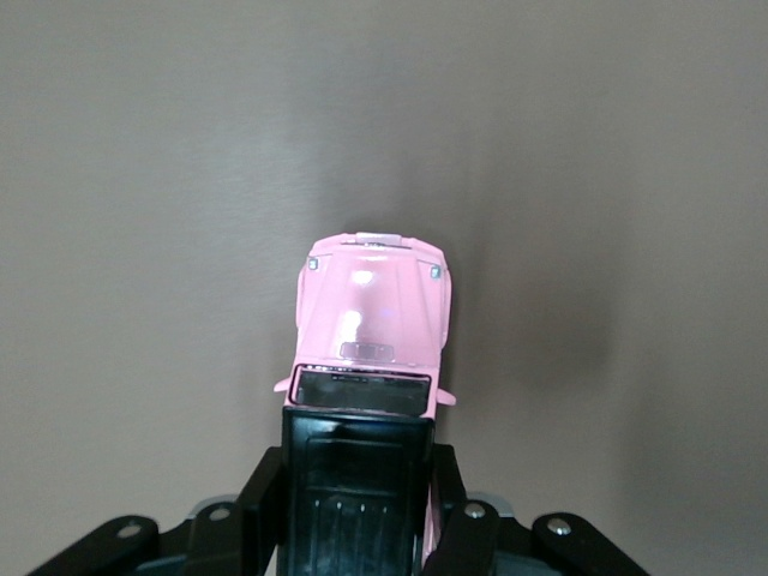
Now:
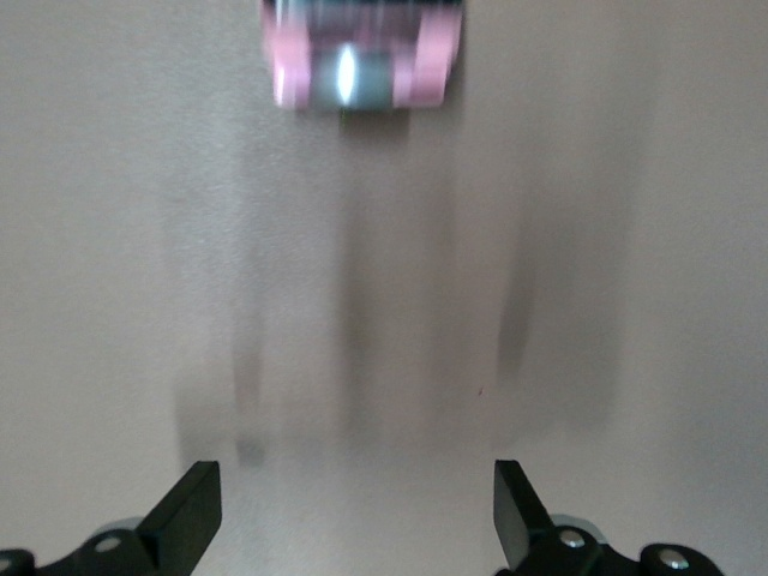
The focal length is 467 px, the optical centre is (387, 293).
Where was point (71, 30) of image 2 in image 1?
out of view
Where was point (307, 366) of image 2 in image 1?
out of view
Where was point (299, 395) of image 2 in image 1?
out of view
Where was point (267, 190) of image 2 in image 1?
out of view
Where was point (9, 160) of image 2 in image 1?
out of view
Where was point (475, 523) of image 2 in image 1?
out of view
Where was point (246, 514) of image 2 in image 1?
out of view
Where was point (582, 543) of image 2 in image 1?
on the gripper
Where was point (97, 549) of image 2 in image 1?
on the gripper
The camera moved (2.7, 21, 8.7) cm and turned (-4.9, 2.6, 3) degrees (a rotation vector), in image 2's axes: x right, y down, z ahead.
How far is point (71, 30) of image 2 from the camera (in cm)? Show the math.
Match in image 1: out of view, so can't triangulate
Estimated depth ≈ 13.4 cm
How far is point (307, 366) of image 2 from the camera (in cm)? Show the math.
Match in image 1: out of view, so can't triangulate
Estimated depth ≈ 15.8 cm
